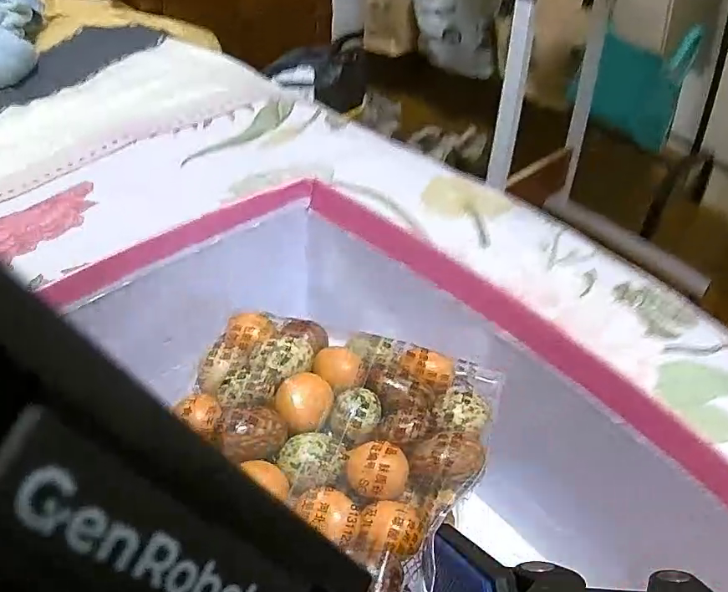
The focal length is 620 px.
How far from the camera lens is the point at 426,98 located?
1.621 meters

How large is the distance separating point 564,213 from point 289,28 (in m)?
0.644

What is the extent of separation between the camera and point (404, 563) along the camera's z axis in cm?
13.1

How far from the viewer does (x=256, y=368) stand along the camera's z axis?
0.156 metres

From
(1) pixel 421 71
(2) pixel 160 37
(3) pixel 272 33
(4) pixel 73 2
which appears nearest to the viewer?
(2) pixel 160 37

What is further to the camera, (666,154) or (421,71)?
(421,71)

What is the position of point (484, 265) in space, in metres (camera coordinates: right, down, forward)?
(0.082, -0.022, 0.423)

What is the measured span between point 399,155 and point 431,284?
336 mm

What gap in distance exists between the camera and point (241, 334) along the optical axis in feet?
0.546

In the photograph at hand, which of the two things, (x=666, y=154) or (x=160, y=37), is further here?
(x=666, y=154)

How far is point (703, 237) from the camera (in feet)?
4.393

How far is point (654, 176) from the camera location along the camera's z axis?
130.9 cm

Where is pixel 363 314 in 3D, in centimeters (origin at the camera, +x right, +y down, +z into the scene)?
(0.0, 0.8, 27.9)

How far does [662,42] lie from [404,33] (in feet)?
2.229

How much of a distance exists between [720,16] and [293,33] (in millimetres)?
954

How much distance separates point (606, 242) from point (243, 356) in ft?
3.877

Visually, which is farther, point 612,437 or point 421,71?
point 421,71

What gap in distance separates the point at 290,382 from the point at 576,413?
10.7 centimetres

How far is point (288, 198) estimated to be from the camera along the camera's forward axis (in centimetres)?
27.3

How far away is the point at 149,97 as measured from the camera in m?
0.644

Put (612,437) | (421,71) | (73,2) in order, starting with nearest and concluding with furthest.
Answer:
(612,437) → (73,2) → (421,71)

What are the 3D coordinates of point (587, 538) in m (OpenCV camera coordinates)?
(0.089, 0.089, 0.218)

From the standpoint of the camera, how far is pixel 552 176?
115.5cm
